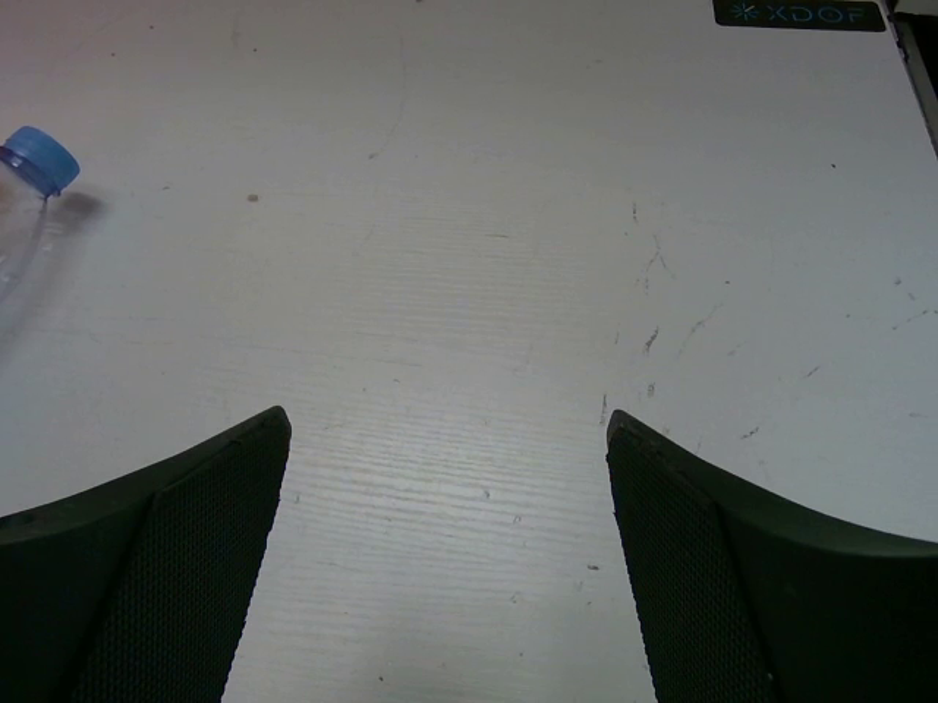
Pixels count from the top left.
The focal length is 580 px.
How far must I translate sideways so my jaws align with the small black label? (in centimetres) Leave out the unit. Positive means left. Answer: -23.8
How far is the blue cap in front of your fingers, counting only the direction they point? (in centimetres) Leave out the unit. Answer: 18.8
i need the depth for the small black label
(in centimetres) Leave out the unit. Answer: 38.4
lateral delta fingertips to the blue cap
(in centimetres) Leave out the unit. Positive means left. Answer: 22.3
